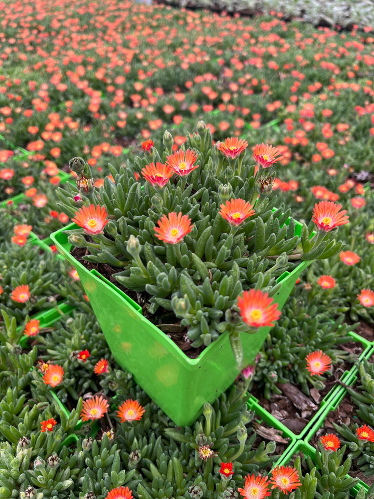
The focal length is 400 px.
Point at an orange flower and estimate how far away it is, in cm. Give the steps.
Position in the image: (257, 309)
Edge pixels: (238, 296), (276, 320)
Span in the image = √((276 - 238)² + (320 - 296)²) = 45 px
True span ≈ 2.2 cm
Distance from the camera = focal length · true span / span in the image = 400 · 2.2 / 45 = 19.6 cm
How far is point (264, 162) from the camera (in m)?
0.254
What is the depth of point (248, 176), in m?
0.283
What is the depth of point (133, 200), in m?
0.262
